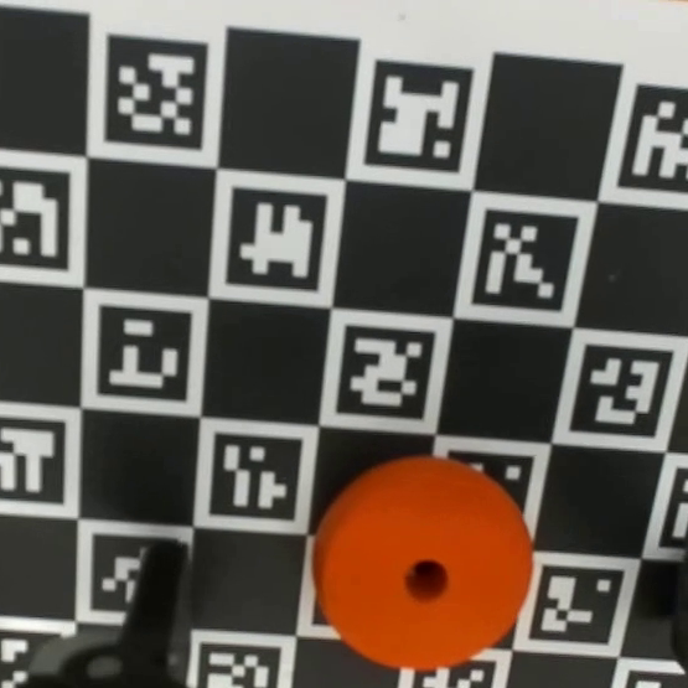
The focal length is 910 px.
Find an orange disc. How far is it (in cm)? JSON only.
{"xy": [423, 533], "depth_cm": 14.9}
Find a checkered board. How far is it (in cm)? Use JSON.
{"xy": [145, 361], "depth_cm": 14.9}
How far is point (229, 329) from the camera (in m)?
0.148
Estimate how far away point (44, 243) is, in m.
0.143
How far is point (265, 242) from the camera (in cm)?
14.3
